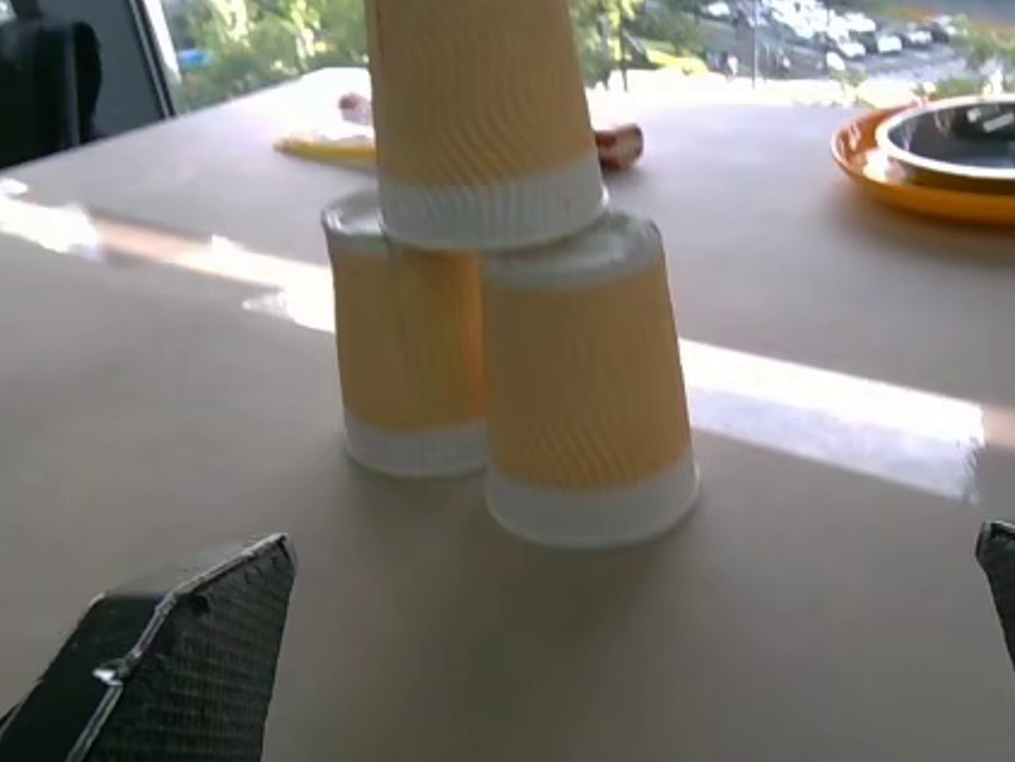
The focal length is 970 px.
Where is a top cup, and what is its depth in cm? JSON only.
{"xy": [488, 153], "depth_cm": 26.1}
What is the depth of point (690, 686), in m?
0.237
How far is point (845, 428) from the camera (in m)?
0.334
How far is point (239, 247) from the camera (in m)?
0.547
